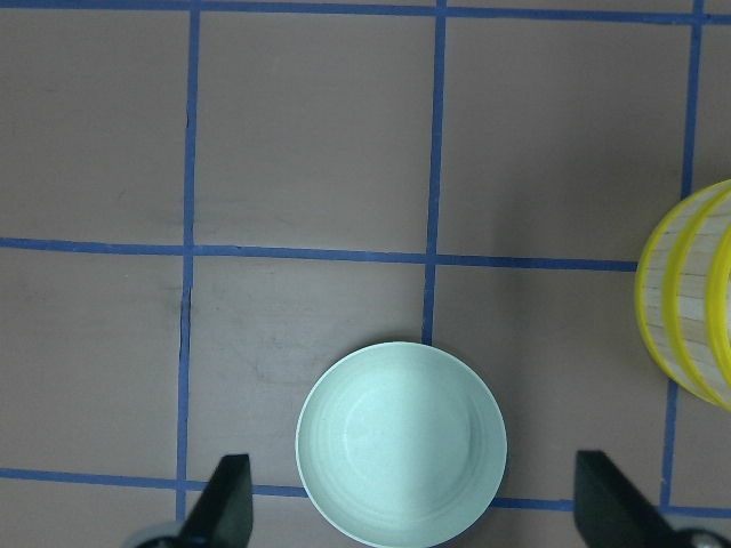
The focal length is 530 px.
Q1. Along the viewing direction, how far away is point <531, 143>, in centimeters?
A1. Maybe 51.4 centimeters.

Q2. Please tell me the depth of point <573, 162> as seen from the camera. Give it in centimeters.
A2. Somewhere near 51.3 centimeters.

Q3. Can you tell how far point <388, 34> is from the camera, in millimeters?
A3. Roughly 516 millimeters from the viewpoint.

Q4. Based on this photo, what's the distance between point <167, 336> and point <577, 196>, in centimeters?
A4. approx 42.9 centimeters

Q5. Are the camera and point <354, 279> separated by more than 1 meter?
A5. no

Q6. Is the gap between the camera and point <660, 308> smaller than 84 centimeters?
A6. yes

